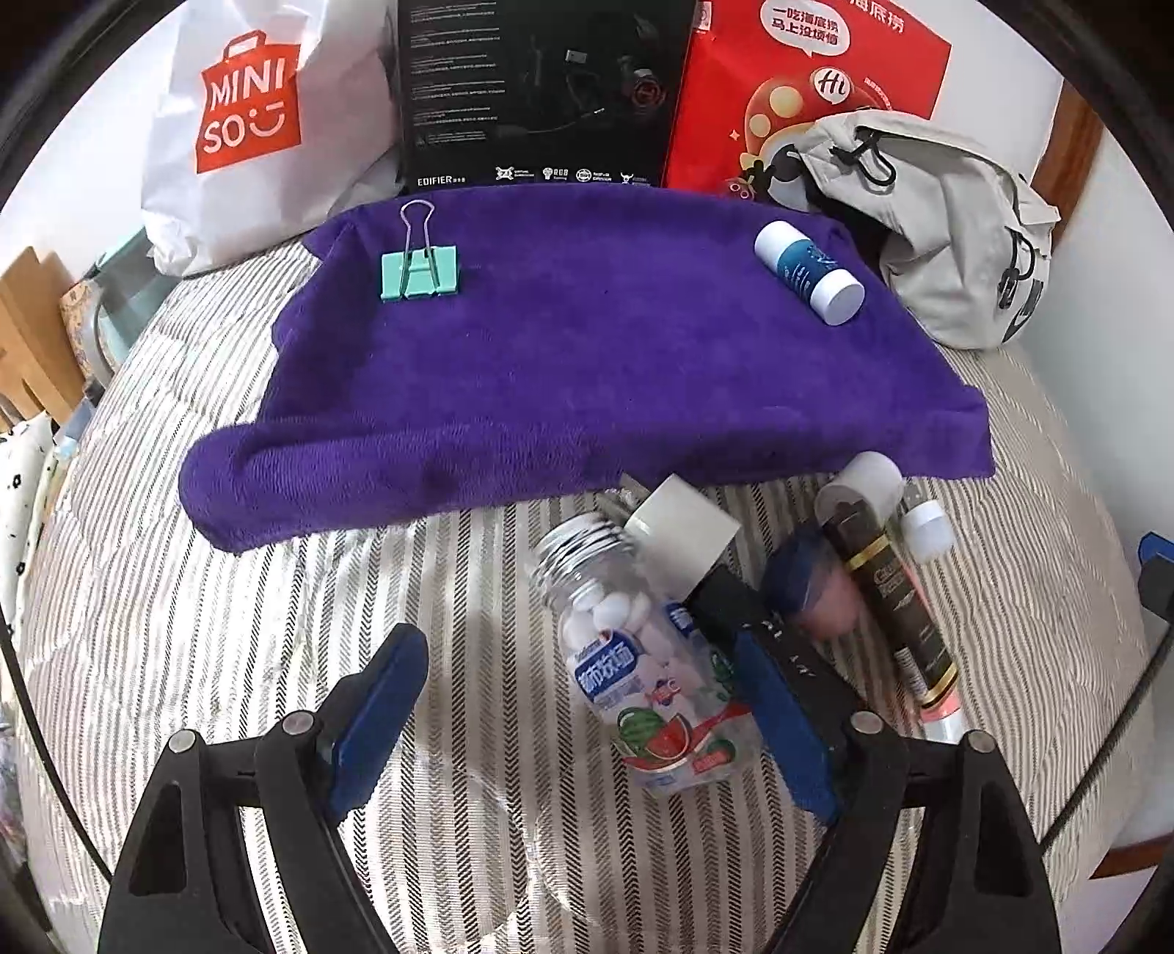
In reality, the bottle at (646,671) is 34 millimetres wide.
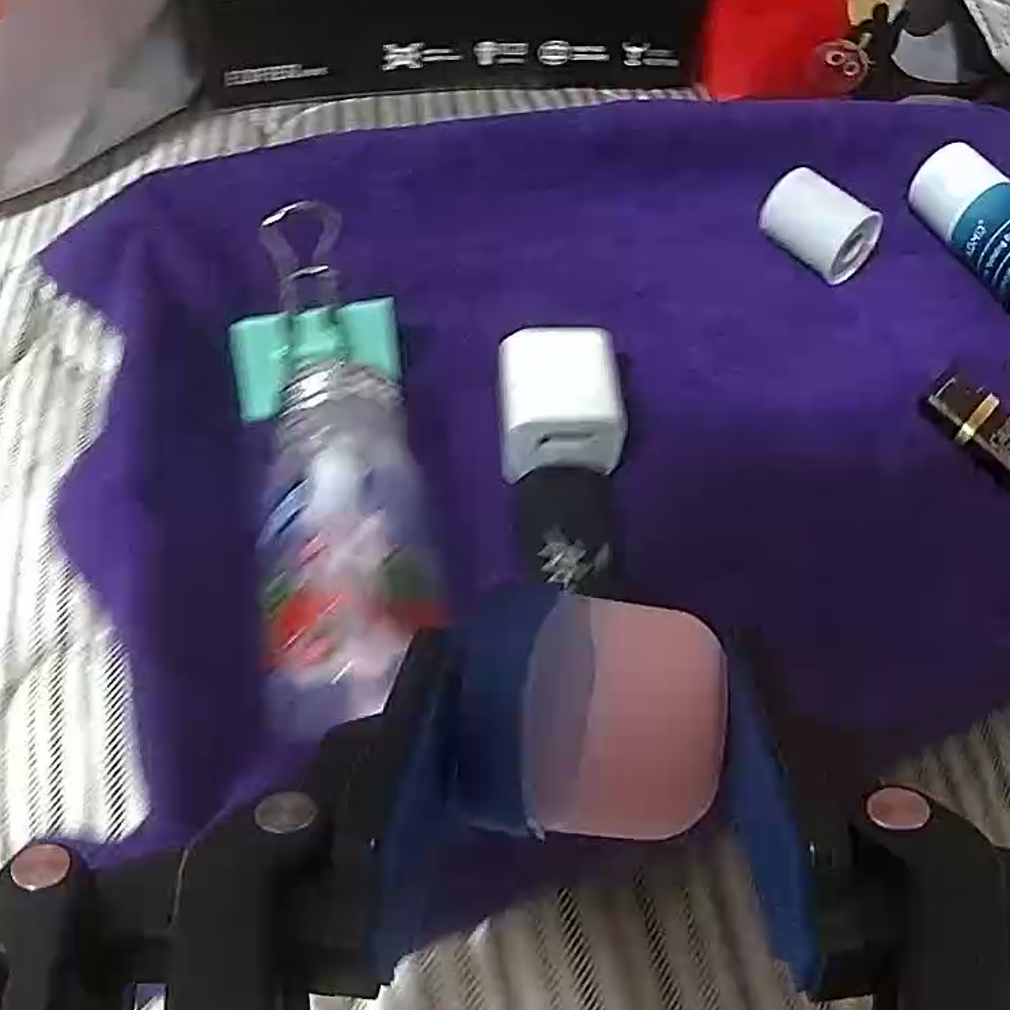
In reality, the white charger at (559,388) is 29 millimetres wide.
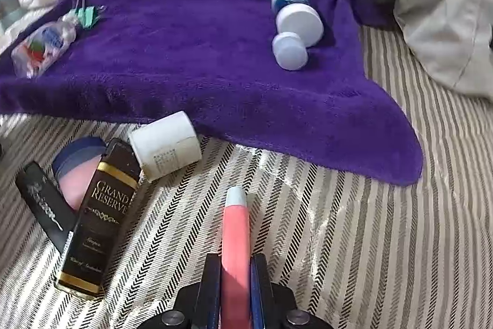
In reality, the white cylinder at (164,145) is 31 millimetres wide.
